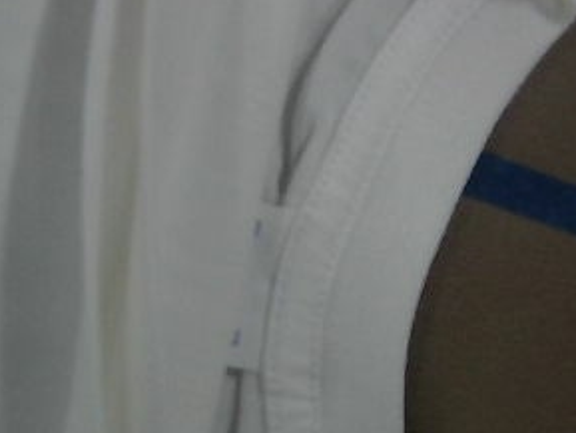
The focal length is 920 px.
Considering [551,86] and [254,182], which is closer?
[254,182]

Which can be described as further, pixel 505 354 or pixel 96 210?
pixel 505 354

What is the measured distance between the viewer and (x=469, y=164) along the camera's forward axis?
179mm

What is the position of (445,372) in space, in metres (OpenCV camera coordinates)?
(0.030, 0.030, 0.176)

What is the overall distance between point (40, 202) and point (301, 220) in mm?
46

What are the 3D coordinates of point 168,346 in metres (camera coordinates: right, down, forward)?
(-0.020, 0.022, 0.154)

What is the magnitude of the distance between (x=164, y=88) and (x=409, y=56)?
1.92 inches

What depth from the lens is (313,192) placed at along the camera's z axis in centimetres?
16.7

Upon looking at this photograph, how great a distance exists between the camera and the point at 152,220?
6.12 inches

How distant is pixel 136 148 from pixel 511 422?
8.9 centimetres

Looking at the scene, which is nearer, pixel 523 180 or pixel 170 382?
pixel 170 382

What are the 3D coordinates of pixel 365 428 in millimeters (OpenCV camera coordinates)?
(14, 38, 166)

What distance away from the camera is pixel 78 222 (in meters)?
0.151

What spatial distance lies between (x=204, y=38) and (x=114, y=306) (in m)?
0.049

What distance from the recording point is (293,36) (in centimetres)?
17.0

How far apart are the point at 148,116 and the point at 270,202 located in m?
0.027

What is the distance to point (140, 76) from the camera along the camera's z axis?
15.8 centimetres

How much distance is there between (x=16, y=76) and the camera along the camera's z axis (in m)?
0.152

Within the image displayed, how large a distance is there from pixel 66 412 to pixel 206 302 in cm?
3.0

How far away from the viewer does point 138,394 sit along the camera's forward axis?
151mm

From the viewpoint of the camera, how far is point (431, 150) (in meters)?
0.177
